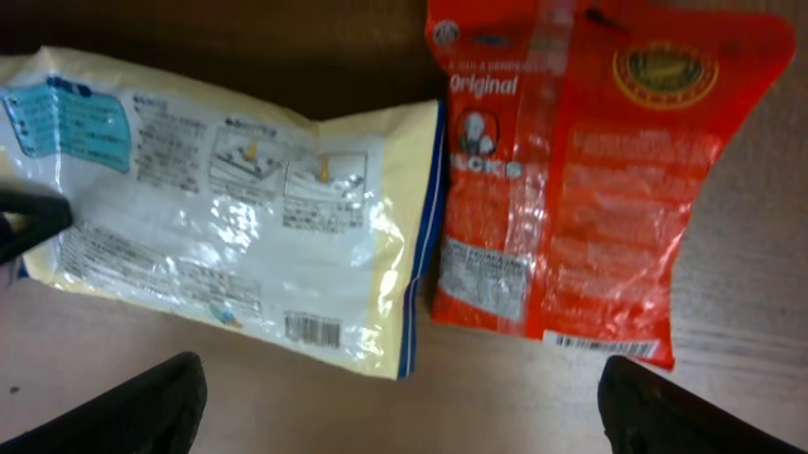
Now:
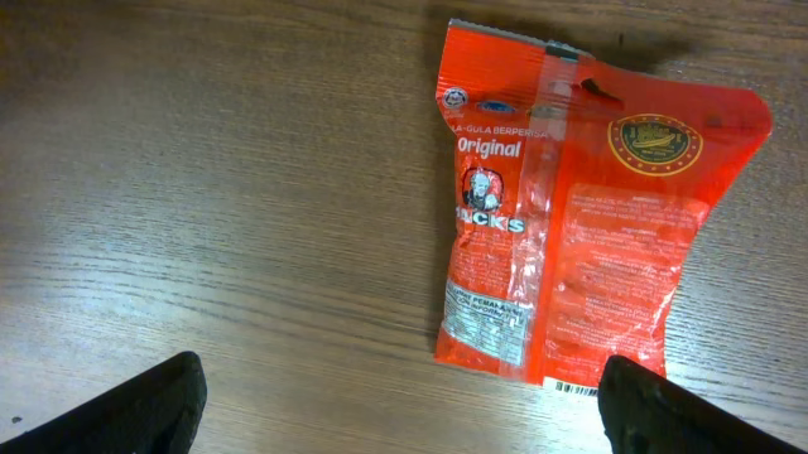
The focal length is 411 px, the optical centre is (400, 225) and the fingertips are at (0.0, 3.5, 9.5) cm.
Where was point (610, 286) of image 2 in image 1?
[614, 232]
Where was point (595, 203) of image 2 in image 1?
[598, 142]
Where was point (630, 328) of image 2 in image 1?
[635, 275]
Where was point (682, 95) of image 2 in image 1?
[696, 20]
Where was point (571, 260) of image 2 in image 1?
[572, 205]
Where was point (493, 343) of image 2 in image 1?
[490, 298]
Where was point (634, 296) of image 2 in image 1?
[639, 241]
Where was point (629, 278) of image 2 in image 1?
[634, 221]
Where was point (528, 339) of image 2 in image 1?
[527, 293]
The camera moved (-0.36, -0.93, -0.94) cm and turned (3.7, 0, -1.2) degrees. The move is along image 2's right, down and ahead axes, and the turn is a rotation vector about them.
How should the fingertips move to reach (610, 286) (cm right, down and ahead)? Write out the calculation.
Same point in image 1: (614, 232)
Lens distortion: small
Without the rotation = (614, 232) rotated by (-3.7, 0, 1.2) degrees = (614, 263)
Disparity in y = 263 − 286 = -23 px
Pixels from centre = 263 − 225 = 38 px
Depth = (focal length × move down − pixels from centre × move ahead) ÷ disparity = (411 × (-0.93) − 38 × (-0.94)) ÷ (-23) = (-382.23 − (-35.72)) ÷ (-23) = -346.51 ÷ (-23) = 15.1 cm
Right of the camera = (x − centre x) × depth ÷ focal length = (610 − 400) × 15.1 ÷ 411 = 7.7 cm
Down from the camera = (y − centre y) × depth ÷ focal length = (286 − 225) × 15.1 ÷ 411 = 2.2 cm
From the fingertips = (right, down, depth) − fingertips = (7.7, 2.2, 15.1) − (0.0, 3.5, 9.5) = (7.7, -1.3, 5.6) cm
Would closing now pinch that exact spot? no
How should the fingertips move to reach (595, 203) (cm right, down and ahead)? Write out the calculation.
Same point in image 1: (598, 142)
Lens distortion: small
Without the rotation = (598, 142) rotated by (-3.7, 0, 1.2) degrees = (597, 173)
Disparity in y = 173 − 203 = -30 px
Pixels from centre = 173 − 225 = -52 px
Depth = (focal length × move down − pixels from centre × move ahead) ÷ disparity = (411 × (-0.93) − (-52) × (-0.94)) ÷ (-30) = (-382.23 − 48.88) ÷ (-30) = -431.11 ÷ (-30) = 14.4 cm
Right of the camera = (x − centre x) × depth ÷ focal length = (595 − 400) × 14.4 ÷ 411 = 6.8 cm
Down from the camera = (y − centre y) × depth ÷ focal length = (203 − 225) × 14.4 ÷ 411 = -0.8 cm
From the fingertips = (right, down, depth) − fingertips = (6.8, -0.8, 14.4) − (0.0, 3.5, 9.5) = (6.8, -4.3, 4.9) cm
Would closing now pinch that exact spot? no
